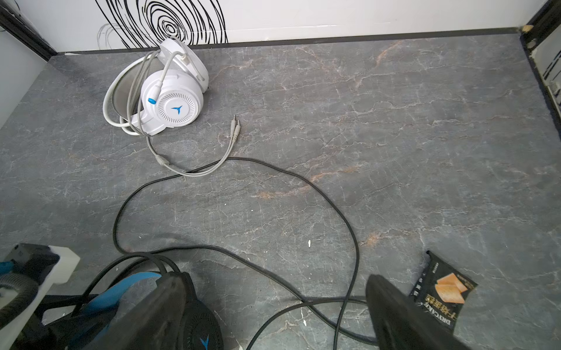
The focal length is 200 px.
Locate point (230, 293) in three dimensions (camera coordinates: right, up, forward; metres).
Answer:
(-0.060, -0.156, 0.271)

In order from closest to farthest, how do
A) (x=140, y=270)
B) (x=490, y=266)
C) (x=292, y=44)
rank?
(x=490, y=266) → (x=140, y=270) → (x=292, y=44)

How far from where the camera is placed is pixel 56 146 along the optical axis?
430 millimetres

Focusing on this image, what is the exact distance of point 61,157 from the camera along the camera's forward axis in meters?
0.416

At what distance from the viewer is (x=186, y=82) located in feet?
1.071

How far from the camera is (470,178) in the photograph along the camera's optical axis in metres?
0.276

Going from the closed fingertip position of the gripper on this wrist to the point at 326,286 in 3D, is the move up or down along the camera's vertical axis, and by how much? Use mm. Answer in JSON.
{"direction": "down", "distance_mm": 88}

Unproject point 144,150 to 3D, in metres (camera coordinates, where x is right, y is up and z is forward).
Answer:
(-0.256, 0.042, 0.386)

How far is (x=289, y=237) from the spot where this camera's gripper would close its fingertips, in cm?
19.6

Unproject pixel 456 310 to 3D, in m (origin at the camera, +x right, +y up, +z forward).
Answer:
(0.199, -0.140, 0.214)

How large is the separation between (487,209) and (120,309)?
1.729ft

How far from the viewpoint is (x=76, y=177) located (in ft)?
1.279

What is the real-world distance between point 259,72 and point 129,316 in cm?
42.3

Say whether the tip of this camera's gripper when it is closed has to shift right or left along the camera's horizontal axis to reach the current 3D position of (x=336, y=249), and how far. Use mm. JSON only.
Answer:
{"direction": "right", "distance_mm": 86}

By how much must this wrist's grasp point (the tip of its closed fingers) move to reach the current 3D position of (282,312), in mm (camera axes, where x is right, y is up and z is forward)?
(12, -118, 159)

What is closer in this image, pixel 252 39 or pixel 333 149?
pixel 333 149

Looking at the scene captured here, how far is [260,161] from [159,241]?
0.202 meters

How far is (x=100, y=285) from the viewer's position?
11.95 inches

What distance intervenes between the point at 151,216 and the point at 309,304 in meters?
0.280

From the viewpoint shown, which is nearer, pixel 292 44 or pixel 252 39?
pixel 292 44

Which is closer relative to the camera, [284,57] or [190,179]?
[190,179]

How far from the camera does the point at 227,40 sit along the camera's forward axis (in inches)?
19.44

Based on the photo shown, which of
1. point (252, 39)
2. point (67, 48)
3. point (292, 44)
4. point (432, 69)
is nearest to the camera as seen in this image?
point (432, 69)

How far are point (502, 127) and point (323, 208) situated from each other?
0.956 feet

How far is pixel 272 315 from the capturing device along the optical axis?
254mm

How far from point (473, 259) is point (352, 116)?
9.54 inches

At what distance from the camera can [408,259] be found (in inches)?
9.95
